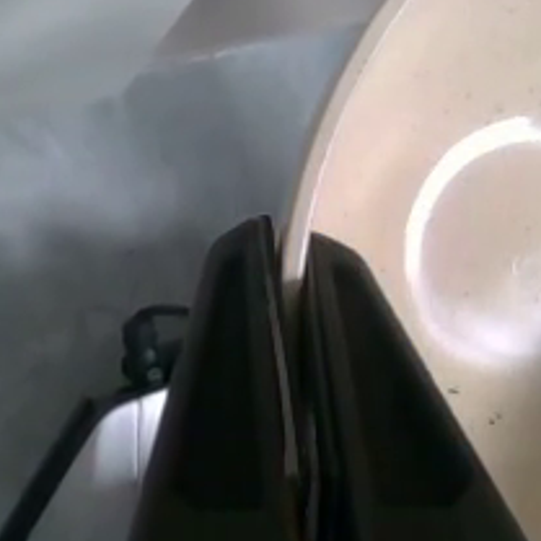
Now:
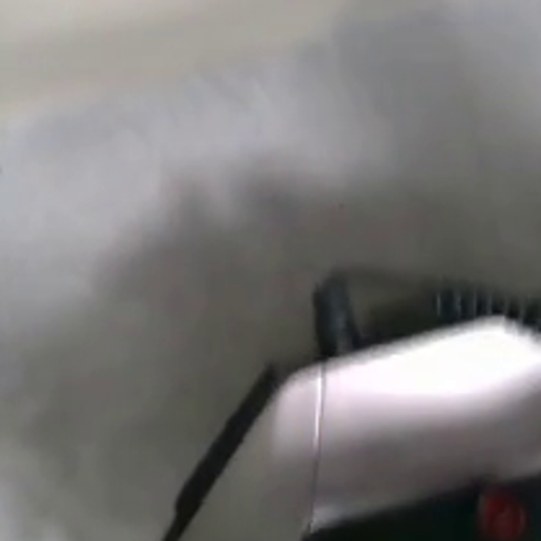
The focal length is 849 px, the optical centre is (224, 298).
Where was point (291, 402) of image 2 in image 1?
[110, 435]
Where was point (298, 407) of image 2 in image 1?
[117, 439]
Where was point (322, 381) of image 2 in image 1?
[138, 413]
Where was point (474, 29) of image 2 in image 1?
[245, 90]
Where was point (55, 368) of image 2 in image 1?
out of view
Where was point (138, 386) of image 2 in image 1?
out of view
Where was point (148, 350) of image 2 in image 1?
out of view
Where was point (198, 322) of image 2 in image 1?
out of view
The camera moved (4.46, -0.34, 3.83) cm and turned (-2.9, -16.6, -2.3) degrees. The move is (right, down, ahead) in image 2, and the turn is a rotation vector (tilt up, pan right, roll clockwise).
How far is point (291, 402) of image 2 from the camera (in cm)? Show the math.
Same point in image 1: (110, 435)
Lens distortion: small
With the camera's turn undone = (110, 435) rotated by (2.9, 16.6, 2.3) degrees = (353, 392)
Shift in x = 353 - 291 = 62 px
Pixels from centre = 353 - 224 = 129 px
Depth = (focal length × move right - pixels from centre × move ahead) / shift = (849 × 4.46 - 129 × 3.83) / 62 = (3786.54 - 494.07) / 62 = 3292.47 / 62 = 53.1 cm
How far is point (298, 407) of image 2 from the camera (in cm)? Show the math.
Same point in image 1: (117, 439)
Lens distortion: small
With the camera's turn undone = (117, 439) rotated by (2.9, 16.6, 2.3) degrees = (360, 396)
Shift in x = 360 - 298 = 62 px
Pixels from centre = 360 - 224 = 136 px
Depth = (focal length × move right - pixels from centre × move ahead) / shift = (849 × 4.46 - 136 × 3.83) / 62 = (3786.54 - 520.88) / 62 = 3265.66 / 62 = 52.7 cm
